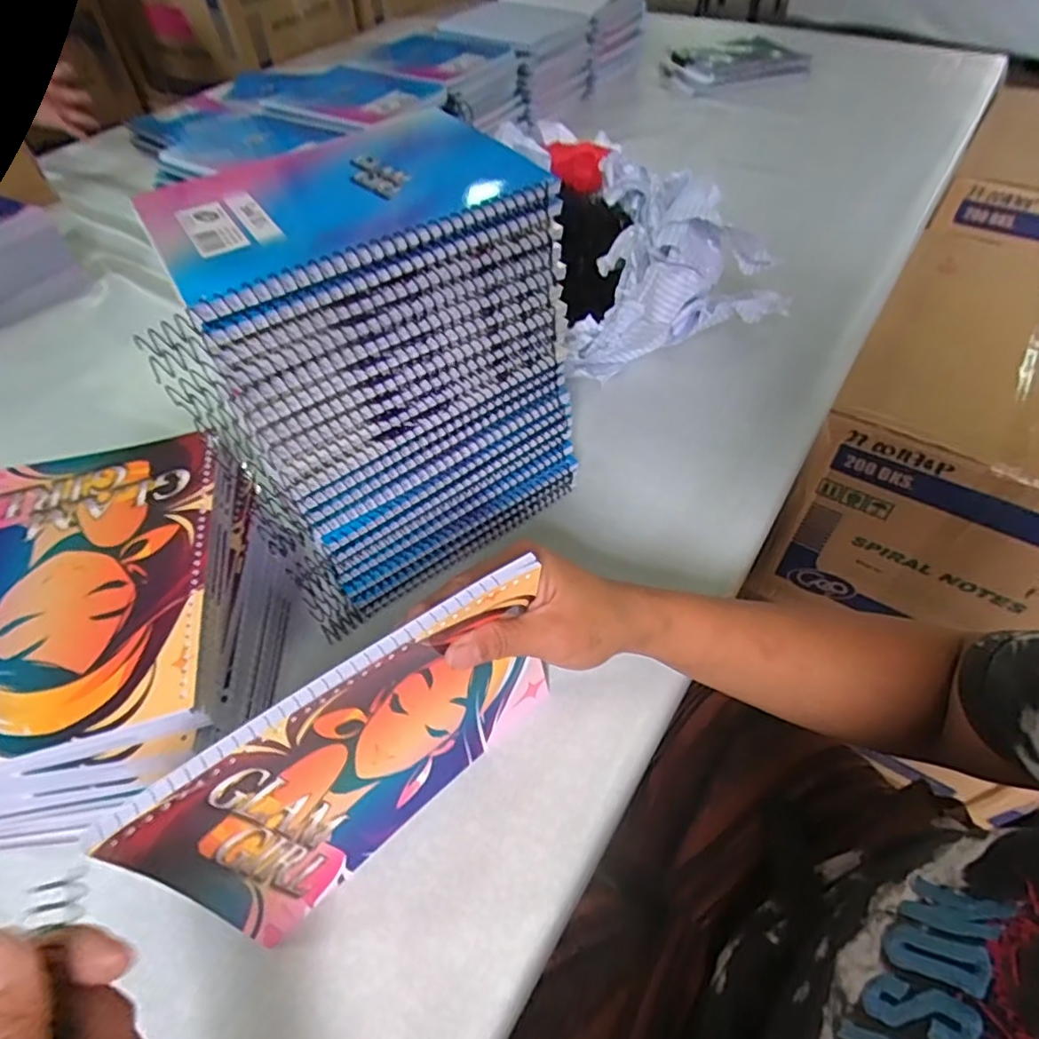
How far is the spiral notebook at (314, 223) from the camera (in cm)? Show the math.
Opposite edges: (174, 285), (544, 169)
Actual span ≈ 21.1 cm
Span in pixels = sqrt((544 - 174)^2 + (285 - 169)^2) = 388 px
Focal length ≈ 610 px
Depth = focal length * actual span / span in pixels = 610 * 21.1 / 388 = 33.2 cm
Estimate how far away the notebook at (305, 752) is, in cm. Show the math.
Opposite edges: (98, 860), (534, 555)
Actual span ≈ 25.7 cm
Span in pixels = sqrt((534 - 98)^2 + (860 - 555)^2) = 532 px
Depth = focal length * actual span / span in pixels = 610 * 25.7 / 532 = 29.5 cm
